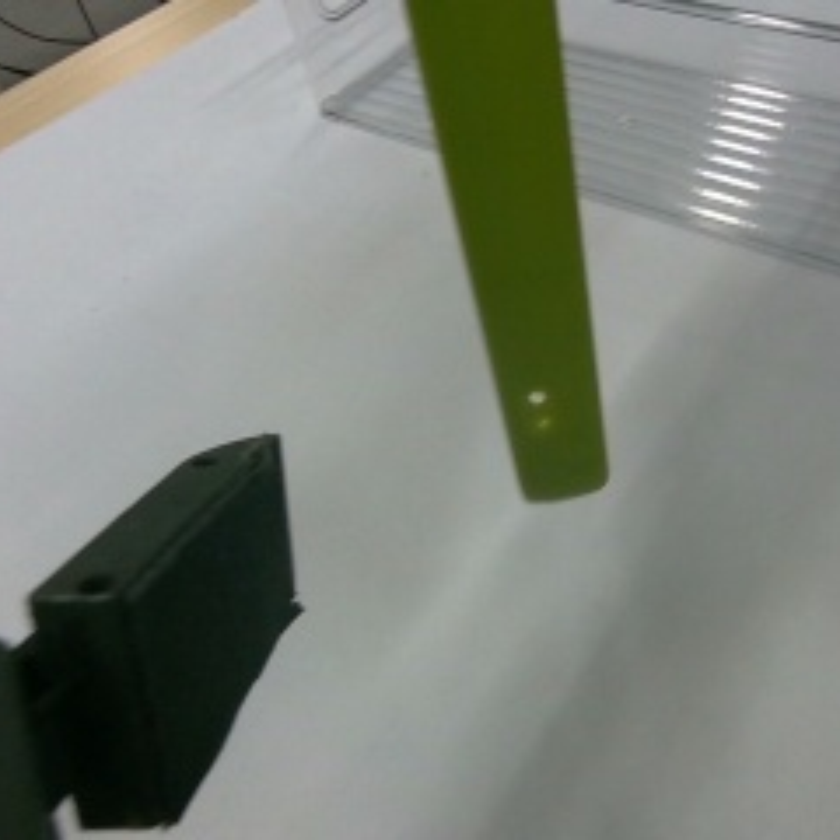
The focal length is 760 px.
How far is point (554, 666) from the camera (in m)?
0.177
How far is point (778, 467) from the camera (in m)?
0.206
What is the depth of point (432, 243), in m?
0.273
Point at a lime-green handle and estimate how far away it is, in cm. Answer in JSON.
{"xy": [484, 40], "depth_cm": 8.0}
